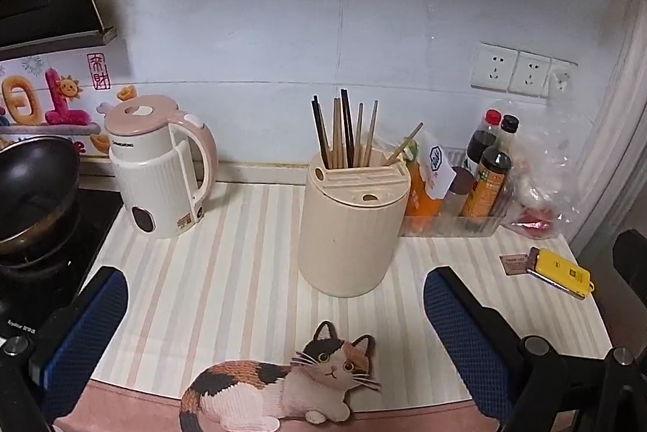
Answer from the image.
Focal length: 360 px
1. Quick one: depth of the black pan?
62.2cm
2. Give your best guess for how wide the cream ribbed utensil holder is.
13.9cm
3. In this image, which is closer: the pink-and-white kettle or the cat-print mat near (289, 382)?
the cat-print mat
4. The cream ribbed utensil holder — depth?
44.5cm
